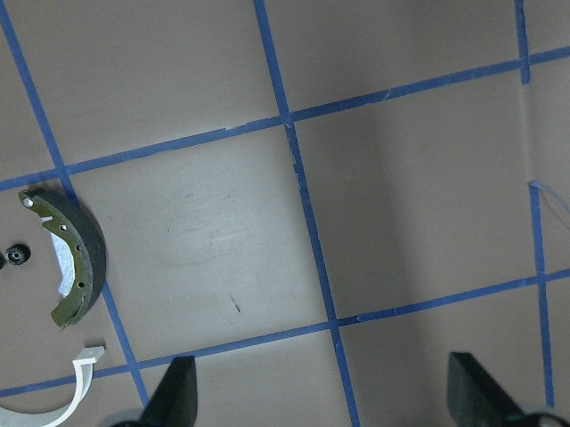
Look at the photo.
the small dark bearing gear at pixel (19,253) sideways distance from gripper:
left by 30.2 centimeters
depth to the small dark bearing gear at pixel (19,253):
44.1 centimeters
